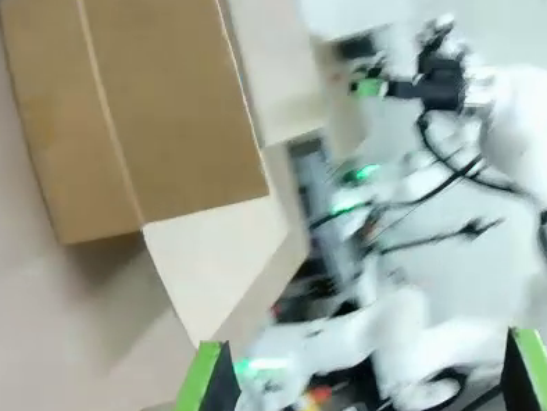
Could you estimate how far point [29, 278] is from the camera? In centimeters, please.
Around 41.2 centimeters.
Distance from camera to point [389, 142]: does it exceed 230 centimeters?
Yes.
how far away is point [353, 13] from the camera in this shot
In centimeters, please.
Around 228.8 centimeters.
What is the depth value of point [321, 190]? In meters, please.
Around 2.045 meters.
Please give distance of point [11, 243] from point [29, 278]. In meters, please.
Around 0.035 meters.
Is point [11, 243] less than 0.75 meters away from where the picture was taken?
Yes.
